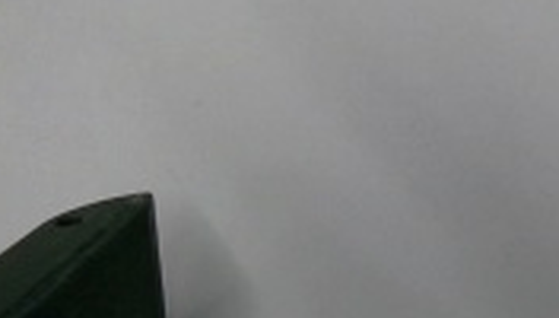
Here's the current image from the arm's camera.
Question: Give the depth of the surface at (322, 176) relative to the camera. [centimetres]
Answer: 11.0 centimetres.

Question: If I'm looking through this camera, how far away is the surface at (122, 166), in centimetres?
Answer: 11.8 centimetres.

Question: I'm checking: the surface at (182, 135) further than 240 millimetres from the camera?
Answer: Nope.

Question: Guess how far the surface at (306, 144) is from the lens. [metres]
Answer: 0.113 metres.

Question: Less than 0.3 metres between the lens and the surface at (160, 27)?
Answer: Yep.

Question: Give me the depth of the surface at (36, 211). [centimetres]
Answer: 11.8 centimetres.

